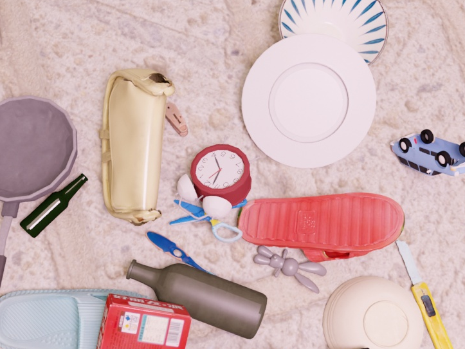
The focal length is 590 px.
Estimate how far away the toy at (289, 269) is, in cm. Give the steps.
Edges: (257, 248), (324, 275)
True size across the line of sight ~ 11.2 cm
Apparent size = sqrt((324 - 257)**2 + (275 - 248)**2) = 72 px
Distance from the camera = focal length * true size / apparent size = 590 * 11.2 / 72 = 91.8 cm
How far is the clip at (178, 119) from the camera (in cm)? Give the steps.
Edges: (166, 103), (186, 136)
True size across the line of sight ~ 6.0 cm
Apparent size = sqrt((186 - 166)**2 + (136 - 103)**2) = 39 px
Distance from the camera = focal length * true size / apparent size = 590 * 6.0 / 39 = 90.8 cm
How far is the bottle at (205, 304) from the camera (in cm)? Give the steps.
Edges: (127, 268), (262, 318)
True size across the line of sight ~ 21.2 cm
Apparent size = sqrt((262 - 127)**2 + (318 - 268)**2) = 144 px
Distance from the camera = focal length * true size / apparent size = 590 * 21.2 / 144 = 86.9 cm
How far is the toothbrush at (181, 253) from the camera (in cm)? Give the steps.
Edges: (146, 234), (213, 274)
True size across the line of sight ~ 12.0 cm
Apparent size = sqrt((213 - 146)**2 + (274 - 234)**2) = 78 px
Distance from the camera = focal length * true size / apparent size = 590 * 12.0 / 78 = 90.8 cm
